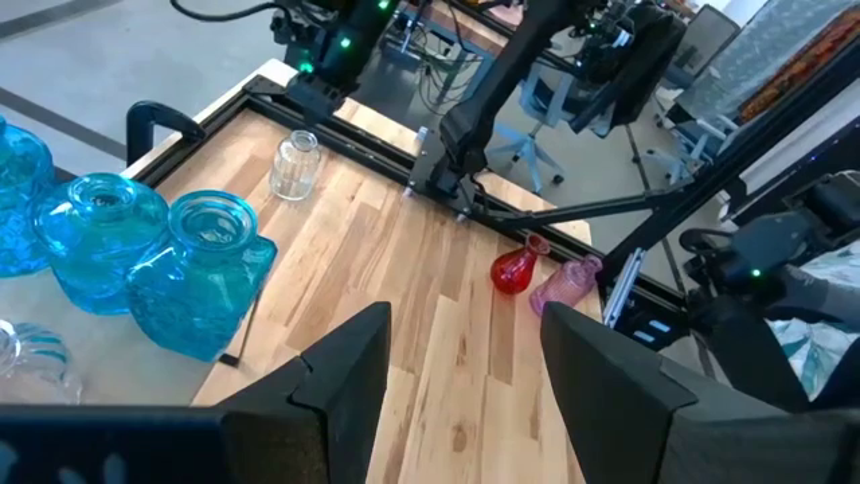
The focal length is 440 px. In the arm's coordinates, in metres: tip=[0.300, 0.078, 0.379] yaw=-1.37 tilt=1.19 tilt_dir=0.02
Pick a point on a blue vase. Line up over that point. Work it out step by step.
Blue vase: pixel (195, 284)
Going straight down, the gripper lands: below the image
Error right in the image ≈ -0.094 m
Error up in the image ≈ 0.098 m
Image right, in the arm's axes = (cos(yaw), sin(yaw)) = (cos(-1.37), sin(-1.37)) = (0.199, -0.980)
Image up, in the arm's axes = (-sin(yaw), cos(yaw)) = (0.980, 0.199)
Move = error right · image right + error up · image up = -0.094 · (0.199, -0.980) + 0.098 · (0.980, 0.199) = (0.077, 0.112) m
Target = tip + move = (0.300, 0.078) + (0.077, 0.112) = (0.377, 0.190) m
Length of the move = √(0.077² + 0.112²) = 0.136 m
Lined up already (within 0.02 m)? 0.136 ≥ 0.02, so no
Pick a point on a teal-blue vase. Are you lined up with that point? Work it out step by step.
Teal-blue vase: pixel (24, 155)
Going straight down, the gripper lands: below the image
Error right in the image ≈ -0.214 m
Error up in the image ≈ 0.159 m
Image right, in the arm's axes = (cos(yaw), sin(yaw)) = (cos(-1.37), sin(-1.37)) = (0.199, -0.980)
Image up, in the arm's axes = (-sin(yaw), cos(yaw)) = (0.980, 0.199)
Move = error right · image right + error up · image up = -0.214 · (0.199, -0.980) + 0.159 · (0.980, 0.199) = (0.113, 0.241) m
Target = tip + move = (0.300, 0.078) + (0.113, 0.241) = (0.413, 0.319) m
Length of the move = √(0.113² + 0.241²) = 0.266 m
Lined up (within 0.02 m)? 0.266 ≥ 0.02, so no
